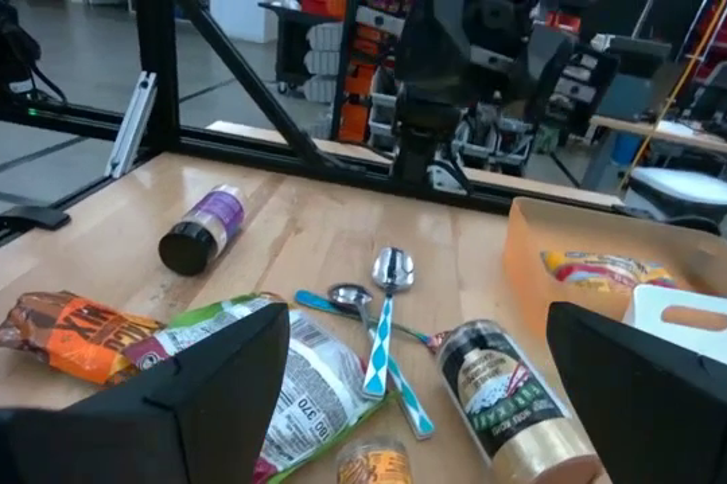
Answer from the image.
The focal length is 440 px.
How far away from the fingertips is the packet at (x=59, y=327)? About 28 cm
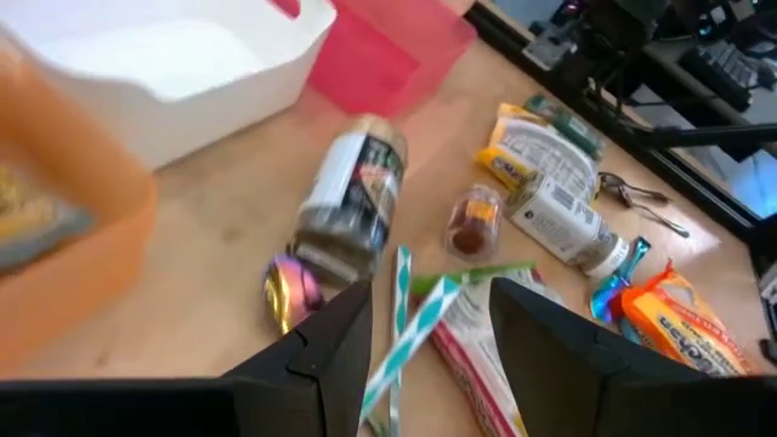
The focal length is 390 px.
How far away from the fingertips is the packet at (x=527, y=149)? About 31 cm
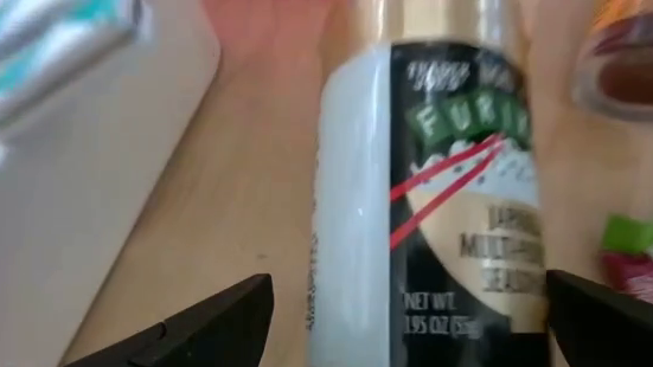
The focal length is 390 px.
How far away from the fingertips is the seasoning bottle at (x=428, y=339)? About 4 cm
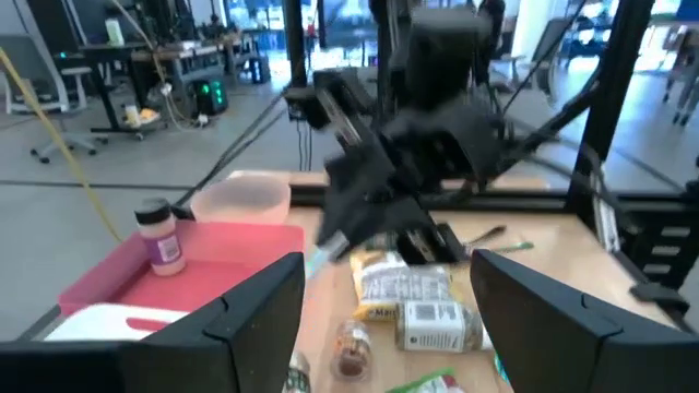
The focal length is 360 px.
How far away from the fingertips is the spice bottle at (x=440, y=326)? About 31 cm
